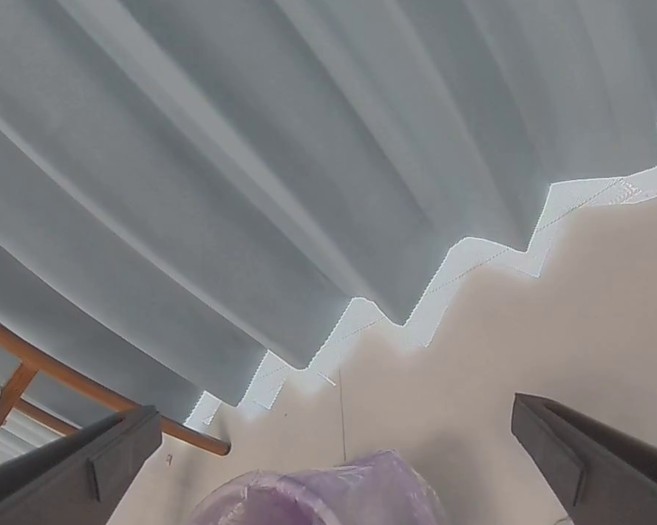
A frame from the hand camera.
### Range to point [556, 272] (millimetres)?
485 millimetres.

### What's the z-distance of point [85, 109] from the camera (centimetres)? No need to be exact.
Looks like 40 centimetres.

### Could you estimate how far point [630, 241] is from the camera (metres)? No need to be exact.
Maybe 0.43 metres.

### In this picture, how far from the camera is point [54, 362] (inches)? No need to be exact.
The camera is 20 inches from point [54, 362].

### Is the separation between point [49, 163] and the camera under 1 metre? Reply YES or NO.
YES

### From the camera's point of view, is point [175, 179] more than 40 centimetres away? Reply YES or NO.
YES

